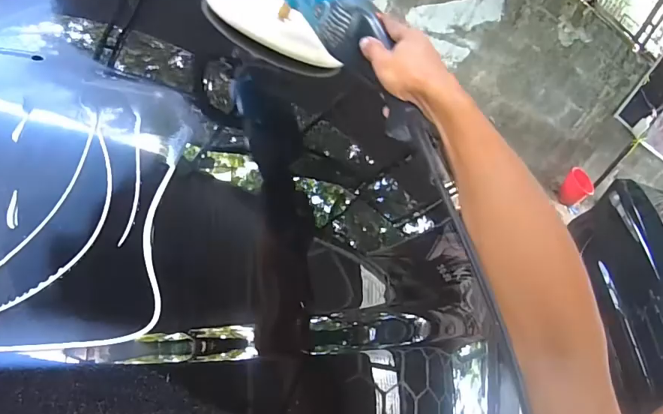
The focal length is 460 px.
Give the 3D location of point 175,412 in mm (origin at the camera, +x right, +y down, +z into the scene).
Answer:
(-94, 129, 256)

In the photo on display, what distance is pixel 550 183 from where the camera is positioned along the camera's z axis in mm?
3308

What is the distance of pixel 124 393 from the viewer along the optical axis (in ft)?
0.802

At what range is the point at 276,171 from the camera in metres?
0.607

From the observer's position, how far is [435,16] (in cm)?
240.8

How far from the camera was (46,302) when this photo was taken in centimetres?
25.8

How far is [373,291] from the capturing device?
1.578m

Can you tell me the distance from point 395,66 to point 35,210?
0.338 meters

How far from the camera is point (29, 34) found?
0.412 meters

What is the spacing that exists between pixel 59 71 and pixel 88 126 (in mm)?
94

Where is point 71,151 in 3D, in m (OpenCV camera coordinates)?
(-0.214, -0.052, 0.340)

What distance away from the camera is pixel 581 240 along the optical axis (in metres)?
1.791

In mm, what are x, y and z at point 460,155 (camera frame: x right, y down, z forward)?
(105, -42, 358)

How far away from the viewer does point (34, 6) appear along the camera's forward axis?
450 mm

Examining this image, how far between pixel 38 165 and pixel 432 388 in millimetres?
807
